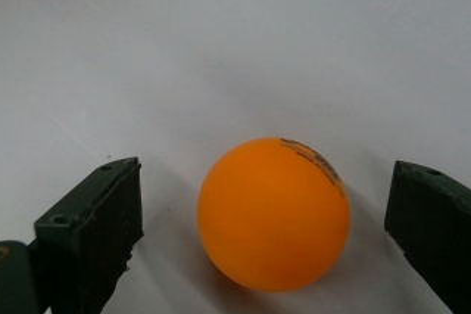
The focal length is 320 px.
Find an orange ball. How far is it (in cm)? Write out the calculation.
Location: (274, 214)
Edges: (273, 137), (273, 291)
Size in pixels = 291 - 137 = 154 px
Real size ≈ 3.8 cm
Distance = focal length * real size / size in pixels = 320 * 3.8 / 154 = 7.9 cm
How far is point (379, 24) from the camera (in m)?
0.146
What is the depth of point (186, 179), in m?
0.113
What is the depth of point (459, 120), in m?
0.123
